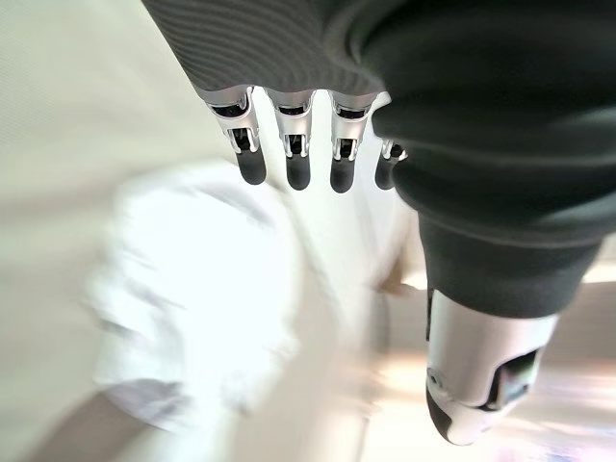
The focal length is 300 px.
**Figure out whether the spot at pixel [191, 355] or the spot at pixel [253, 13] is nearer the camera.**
The spot at pixel [253, 13] is closer to the camera.

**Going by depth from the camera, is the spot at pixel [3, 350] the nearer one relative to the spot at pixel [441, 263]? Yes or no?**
No.

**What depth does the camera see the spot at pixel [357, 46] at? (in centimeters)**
It's roughly 5.8 cm from the lens.

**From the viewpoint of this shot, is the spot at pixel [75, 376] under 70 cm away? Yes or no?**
Yes.

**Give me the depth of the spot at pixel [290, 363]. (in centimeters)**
About 52.7 cm from the camera.

